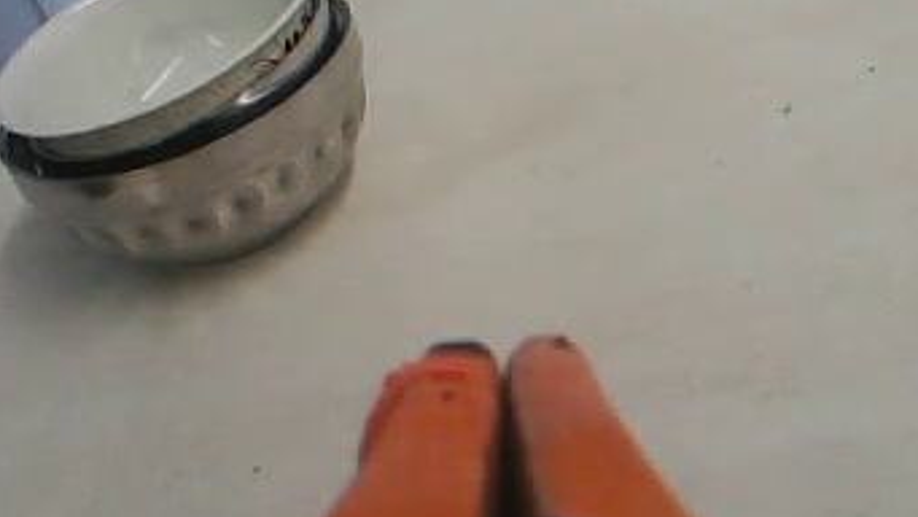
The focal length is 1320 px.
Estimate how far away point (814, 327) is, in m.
0.391
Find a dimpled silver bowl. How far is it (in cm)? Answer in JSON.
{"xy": [208, 203], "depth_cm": 46.2}
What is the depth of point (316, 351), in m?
0.448
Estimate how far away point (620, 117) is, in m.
0.517
